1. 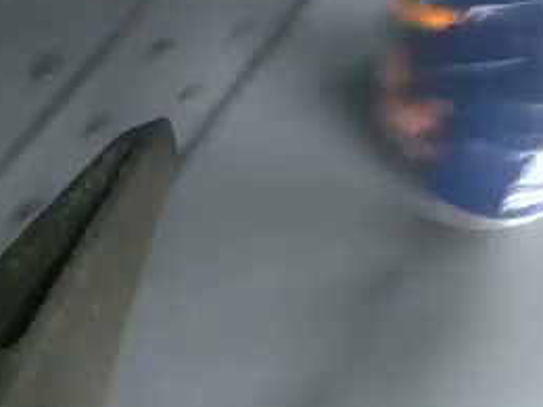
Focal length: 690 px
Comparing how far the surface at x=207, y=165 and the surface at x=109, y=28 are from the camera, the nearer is the surface at x=109, y=28.
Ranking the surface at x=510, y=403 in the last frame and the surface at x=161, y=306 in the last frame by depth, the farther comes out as the surface at x=161, y=306 in the last frame.
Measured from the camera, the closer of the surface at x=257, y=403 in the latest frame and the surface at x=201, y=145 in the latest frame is the surface at x=257, y=403 in the latest frame.
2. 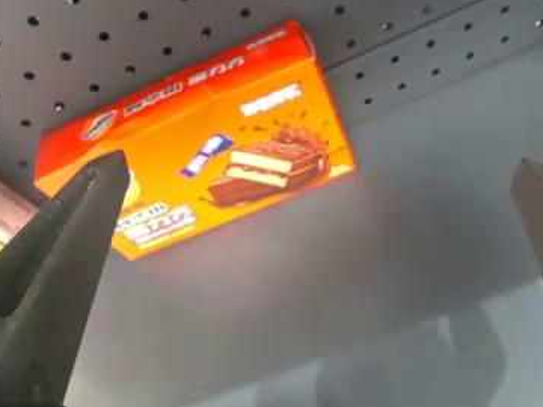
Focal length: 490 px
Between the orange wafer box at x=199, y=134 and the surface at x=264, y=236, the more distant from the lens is the surface at x=264, y=236.
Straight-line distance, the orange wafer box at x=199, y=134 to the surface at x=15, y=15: 109 millimetres.
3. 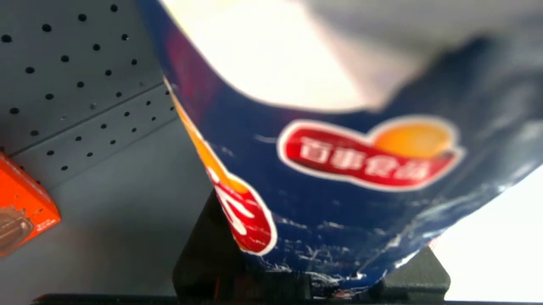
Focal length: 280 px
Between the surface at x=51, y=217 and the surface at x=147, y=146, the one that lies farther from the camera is the surface at x=147, y=146.
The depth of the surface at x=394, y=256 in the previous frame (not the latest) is 291 millimetres.
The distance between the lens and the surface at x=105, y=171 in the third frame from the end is 112 millimetres.
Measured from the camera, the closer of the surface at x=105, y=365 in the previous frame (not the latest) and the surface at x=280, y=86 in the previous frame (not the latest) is the surface at x=280, y=86 in the previous frame (not the latest).
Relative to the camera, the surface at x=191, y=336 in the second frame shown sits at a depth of 310 millimetres.
